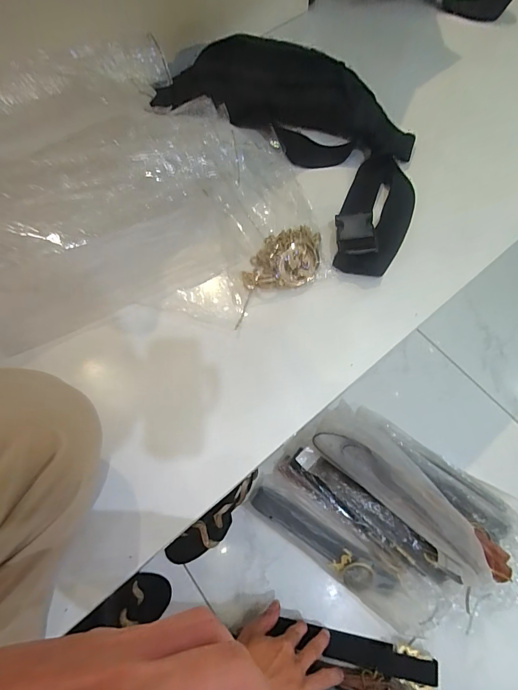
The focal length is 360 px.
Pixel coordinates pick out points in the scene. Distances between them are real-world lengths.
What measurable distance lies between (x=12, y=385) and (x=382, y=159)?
0.479m

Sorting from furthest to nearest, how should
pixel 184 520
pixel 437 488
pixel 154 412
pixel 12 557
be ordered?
1. pixel 437 488
2. pixel 154 412
3. pixel 184 520
4. pixel 12 557

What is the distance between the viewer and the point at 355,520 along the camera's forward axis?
542 millimetres

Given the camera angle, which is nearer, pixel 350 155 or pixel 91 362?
pixel 91 362

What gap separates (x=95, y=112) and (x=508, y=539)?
2.633 ft

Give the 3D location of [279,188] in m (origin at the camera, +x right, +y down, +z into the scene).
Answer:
(0.026, -0.199, 0.453)

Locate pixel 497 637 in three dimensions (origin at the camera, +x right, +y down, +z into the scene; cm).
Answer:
(34.4, 42.3, 51.4)

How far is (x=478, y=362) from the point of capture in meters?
0.694

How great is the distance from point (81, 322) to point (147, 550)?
0.237 m

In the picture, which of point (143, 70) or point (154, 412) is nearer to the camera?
point (154, 412)

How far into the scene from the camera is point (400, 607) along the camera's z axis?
0.511 m

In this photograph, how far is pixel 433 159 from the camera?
0.509 m

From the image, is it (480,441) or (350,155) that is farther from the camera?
(480,441)

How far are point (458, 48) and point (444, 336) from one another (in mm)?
480

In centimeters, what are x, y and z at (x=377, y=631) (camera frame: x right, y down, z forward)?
(17.7, 42.6, 52.9)

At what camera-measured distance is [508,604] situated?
1.736ft

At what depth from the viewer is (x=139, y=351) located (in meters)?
0.385

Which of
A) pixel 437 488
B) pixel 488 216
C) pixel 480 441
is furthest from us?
pixel 480 441

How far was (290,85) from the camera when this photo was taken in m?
0.472

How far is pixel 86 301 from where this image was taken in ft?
1.292

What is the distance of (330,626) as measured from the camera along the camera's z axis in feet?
1.744

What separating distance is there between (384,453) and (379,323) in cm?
22.6

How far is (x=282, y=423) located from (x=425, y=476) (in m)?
0.295
